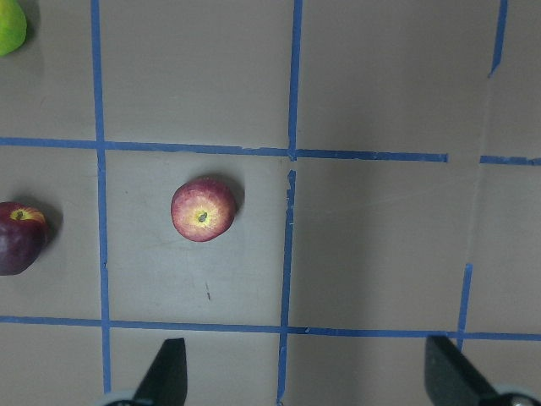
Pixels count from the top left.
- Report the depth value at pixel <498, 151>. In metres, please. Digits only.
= 0.491
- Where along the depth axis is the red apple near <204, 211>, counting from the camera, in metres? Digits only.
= 0.440
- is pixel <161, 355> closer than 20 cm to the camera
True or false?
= true
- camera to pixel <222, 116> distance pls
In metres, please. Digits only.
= 0.486
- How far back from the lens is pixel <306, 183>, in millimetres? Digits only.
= 500
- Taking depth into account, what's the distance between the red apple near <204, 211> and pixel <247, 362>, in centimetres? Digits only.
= 23.7
